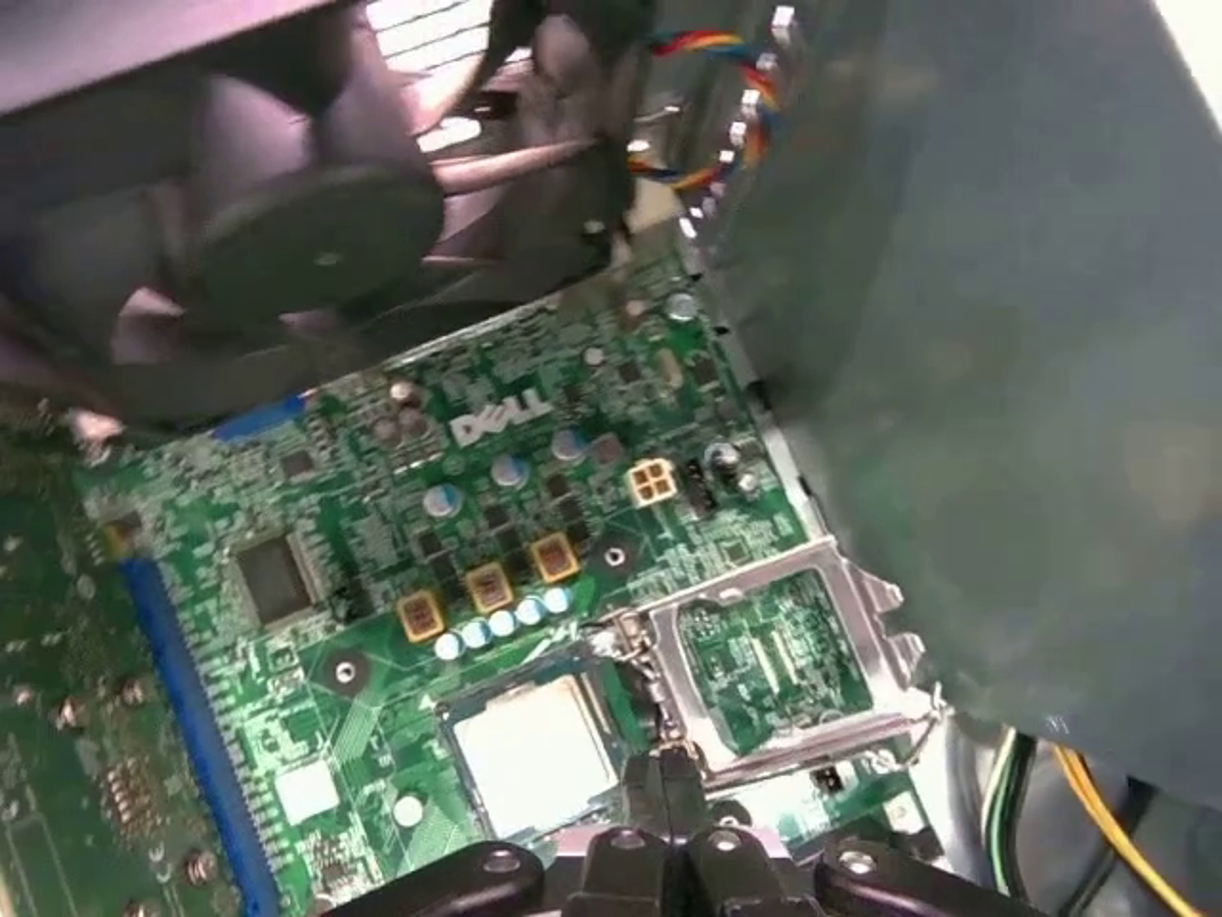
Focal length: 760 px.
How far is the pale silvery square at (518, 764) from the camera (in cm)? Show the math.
Actual size ≈ 3.3 cm
Edge pixels: (475, 782), (599, 733)
Size in pixels = √((599 - 475)² + (782 - 733)²) = 133 px
Depth = focal length × actual size / size in pixels = 760 × 3.3 / 133 = 18.9 cm
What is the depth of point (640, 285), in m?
0.209
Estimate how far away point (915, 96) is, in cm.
10.6
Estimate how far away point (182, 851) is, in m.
0.161
